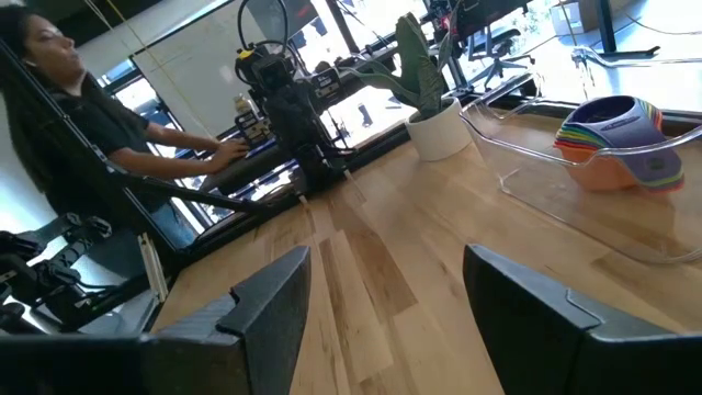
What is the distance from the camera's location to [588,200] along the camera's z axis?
0.355 meters

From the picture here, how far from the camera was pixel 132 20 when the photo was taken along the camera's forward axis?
9.764 feet

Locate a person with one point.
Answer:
(66,110)

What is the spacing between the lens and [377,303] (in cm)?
37.6

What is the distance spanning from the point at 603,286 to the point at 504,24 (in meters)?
3.769

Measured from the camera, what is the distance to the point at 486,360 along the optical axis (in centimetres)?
26.5

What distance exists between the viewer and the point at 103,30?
3016mm

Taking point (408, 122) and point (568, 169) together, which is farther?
point (408, 122)

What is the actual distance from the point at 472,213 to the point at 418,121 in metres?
0.244

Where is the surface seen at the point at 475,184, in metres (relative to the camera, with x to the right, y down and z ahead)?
(0.160, -0.019, 0.485)

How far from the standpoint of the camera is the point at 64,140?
2.087ft

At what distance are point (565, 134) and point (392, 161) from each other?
15.40 inches

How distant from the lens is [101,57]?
3094 mm

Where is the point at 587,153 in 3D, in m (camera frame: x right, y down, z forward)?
(0.213, -0.043, 0.329)

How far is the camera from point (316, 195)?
752 mm

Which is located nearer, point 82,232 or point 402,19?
point 402,19

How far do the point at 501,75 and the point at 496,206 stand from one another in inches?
135.99

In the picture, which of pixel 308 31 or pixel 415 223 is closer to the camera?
pixel 415 223
